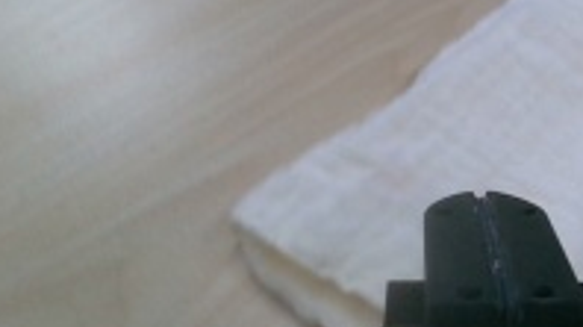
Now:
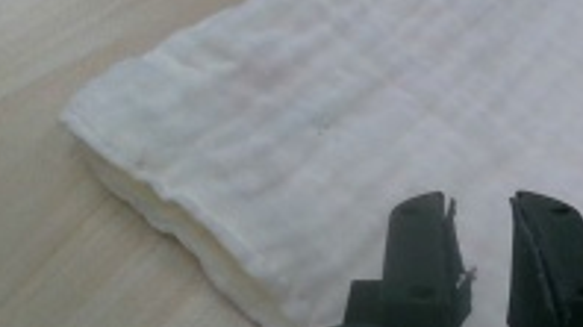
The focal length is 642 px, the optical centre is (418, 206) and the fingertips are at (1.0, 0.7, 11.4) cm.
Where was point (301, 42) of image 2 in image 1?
[421, 148]
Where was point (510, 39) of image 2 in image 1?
[579, 133]
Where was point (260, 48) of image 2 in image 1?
[390, 156]
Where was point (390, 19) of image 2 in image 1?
[485, 124]
